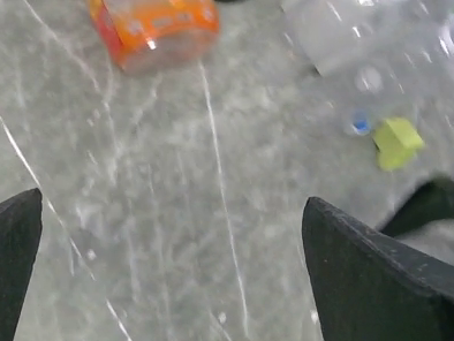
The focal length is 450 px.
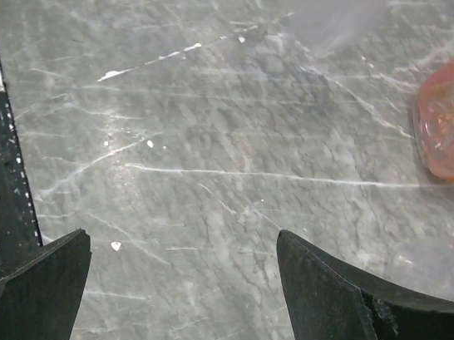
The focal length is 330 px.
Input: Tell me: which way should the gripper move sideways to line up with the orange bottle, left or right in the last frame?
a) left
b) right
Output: b)
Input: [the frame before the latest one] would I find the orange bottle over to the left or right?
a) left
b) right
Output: a)
